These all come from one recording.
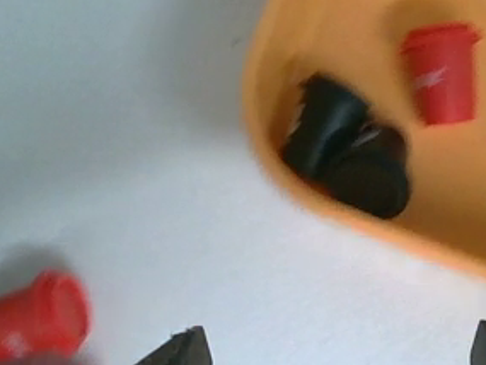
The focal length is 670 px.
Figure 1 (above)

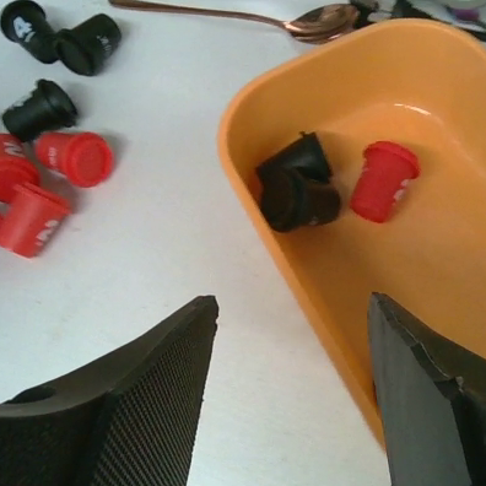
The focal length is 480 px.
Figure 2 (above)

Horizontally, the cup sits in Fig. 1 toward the right.
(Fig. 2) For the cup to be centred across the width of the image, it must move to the right.
